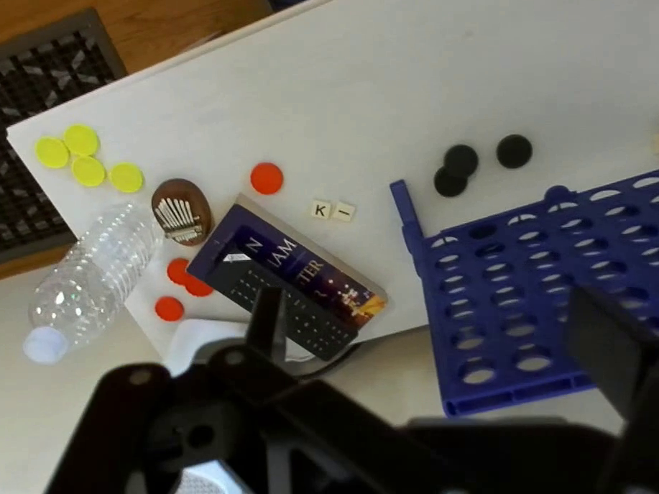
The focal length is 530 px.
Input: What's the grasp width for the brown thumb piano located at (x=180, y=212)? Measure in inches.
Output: 2.1 in or so.
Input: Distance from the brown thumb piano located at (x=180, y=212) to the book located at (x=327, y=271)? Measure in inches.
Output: I get 6.3 in.
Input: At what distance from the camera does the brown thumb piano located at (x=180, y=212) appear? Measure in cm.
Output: The brown thumb piano located at (x=180, y=212) sits about 52.5 cm away.
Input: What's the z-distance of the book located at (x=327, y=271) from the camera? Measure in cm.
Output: Somewhere near 54.8 cm.
